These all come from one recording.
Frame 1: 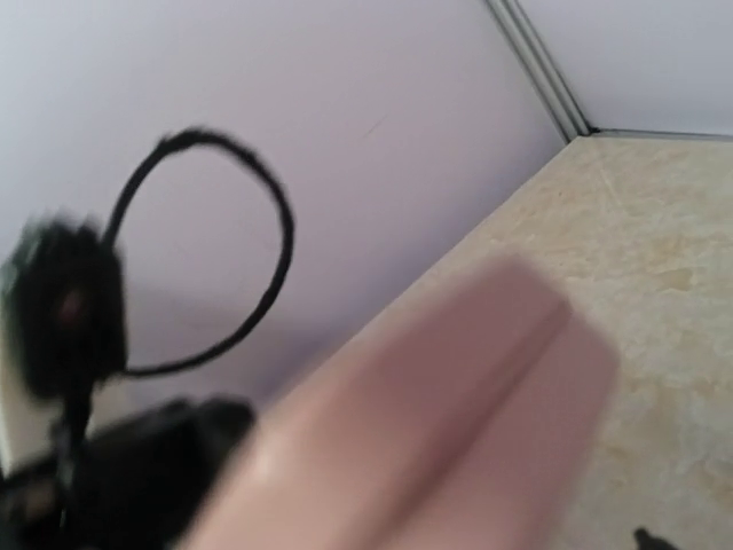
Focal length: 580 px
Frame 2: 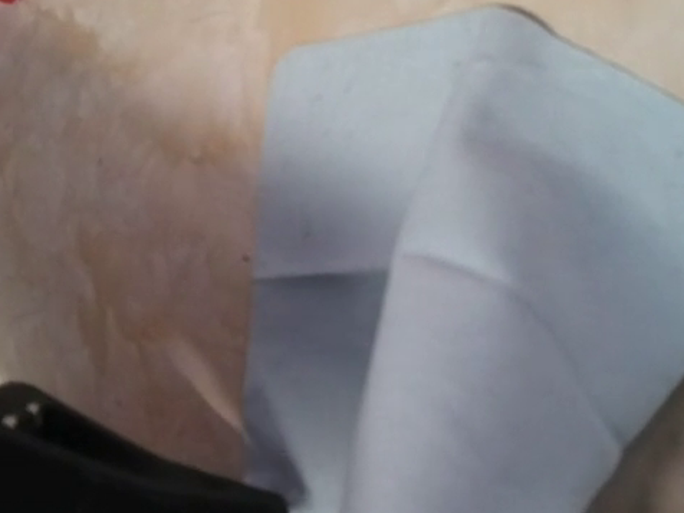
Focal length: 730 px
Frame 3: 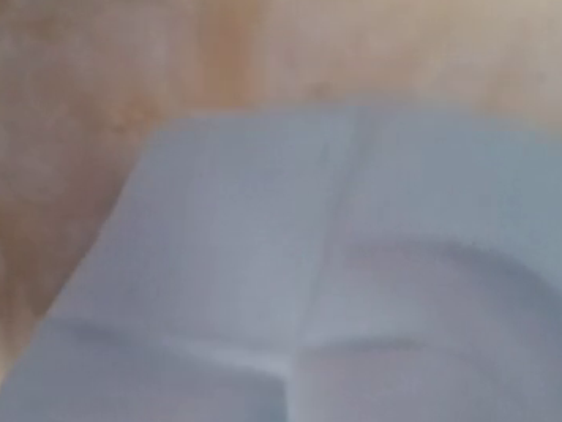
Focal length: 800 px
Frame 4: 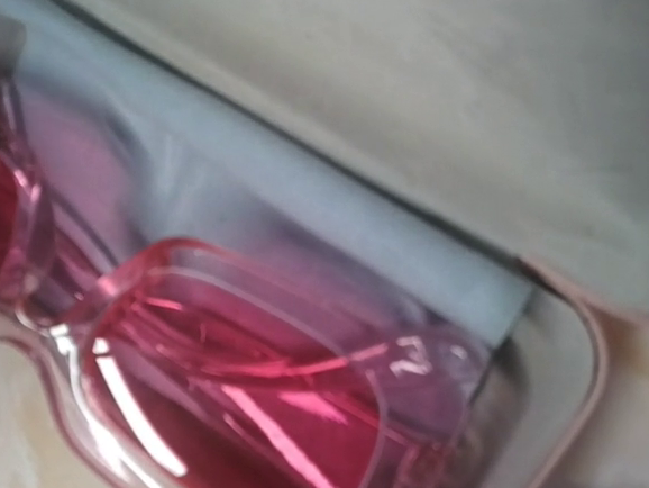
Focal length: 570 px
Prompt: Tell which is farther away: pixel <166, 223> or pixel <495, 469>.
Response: pixel <166, 223>

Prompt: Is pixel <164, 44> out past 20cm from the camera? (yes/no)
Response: no

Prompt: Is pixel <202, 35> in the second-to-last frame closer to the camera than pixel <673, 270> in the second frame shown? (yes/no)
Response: no

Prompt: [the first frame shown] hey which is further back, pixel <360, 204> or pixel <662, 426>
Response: pixel <360, 204>

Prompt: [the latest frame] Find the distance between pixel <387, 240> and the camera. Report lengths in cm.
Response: 8.6

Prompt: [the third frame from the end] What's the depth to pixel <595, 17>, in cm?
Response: 13.5

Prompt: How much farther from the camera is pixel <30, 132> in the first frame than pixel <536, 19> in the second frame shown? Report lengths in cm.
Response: 44.6

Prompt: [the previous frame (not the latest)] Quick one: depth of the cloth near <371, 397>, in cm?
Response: 12.9

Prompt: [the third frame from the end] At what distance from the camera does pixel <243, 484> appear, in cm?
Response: 16.3

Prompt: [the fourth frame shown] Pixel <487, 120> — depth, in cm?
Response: 8.1

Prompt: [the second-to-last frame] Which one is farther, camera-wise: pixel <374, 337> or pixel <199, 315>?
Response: pixel <199, 315>

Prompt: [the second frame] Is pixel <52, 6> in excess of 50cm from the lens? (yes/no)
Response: no

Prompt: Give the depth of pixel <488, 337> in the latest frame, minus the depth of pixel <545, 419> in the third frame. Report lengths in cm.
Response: -4.3

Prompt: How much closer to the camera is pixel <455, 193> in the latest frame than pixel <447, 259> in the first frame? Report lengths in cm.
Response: 64.9

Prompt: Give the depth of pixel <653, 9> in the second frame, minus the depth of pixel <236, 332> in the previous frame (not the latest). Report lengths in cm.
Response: -3.8

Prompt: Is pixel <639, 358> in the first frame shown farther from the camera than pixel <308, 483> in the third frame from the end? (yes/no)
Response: yes

